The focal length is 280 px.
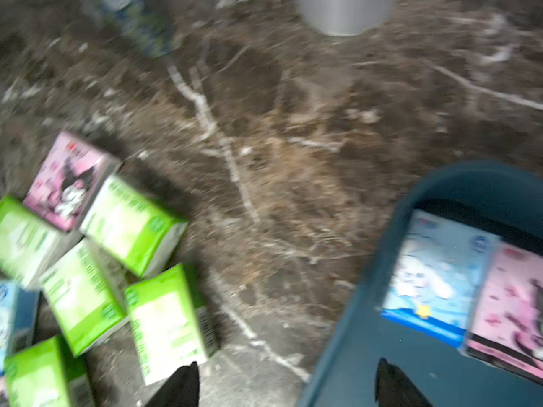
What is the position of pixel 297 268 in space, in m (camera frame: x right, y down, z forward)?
(0.022, 0.050, 0.231)

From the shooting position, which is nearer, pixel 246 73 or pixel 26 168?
pixel 246 73

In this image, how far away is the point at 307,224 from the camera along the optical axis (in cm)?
23.5

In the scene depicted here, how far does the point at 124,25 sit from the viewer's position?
0.247 meters

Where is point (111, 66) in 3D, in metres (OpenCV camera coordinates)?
(-0.161, -0.128, 0.299)

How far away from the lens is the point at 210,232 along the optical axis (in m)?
0.252

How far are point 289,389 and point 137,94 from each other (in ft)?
0.940

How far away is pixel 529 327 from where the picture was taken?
0.165 m

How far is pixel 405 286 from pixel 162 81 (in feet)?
0.897

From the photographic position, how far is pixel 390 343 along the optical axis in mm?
206

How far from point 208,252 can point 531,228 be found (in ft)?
0.785

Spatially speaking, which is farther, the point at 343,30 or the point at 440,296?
the point at 343,30

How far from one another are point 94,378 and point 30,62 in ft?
1.023

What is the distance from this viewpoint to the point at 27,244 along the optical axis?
254mm

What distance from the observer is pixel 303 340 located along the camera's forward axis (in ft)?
0.727

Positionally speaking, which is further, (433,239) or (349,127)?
(349,127)

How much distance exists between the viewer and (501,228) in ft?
0.636

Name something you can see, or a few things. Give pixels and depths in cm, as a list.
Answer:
- blue-and-white pack [438, 279]: 17.9 cm
- storage box [495, 174]: 15.2 cm
- pink-and-black pack [526, 314]: 16.7 cm
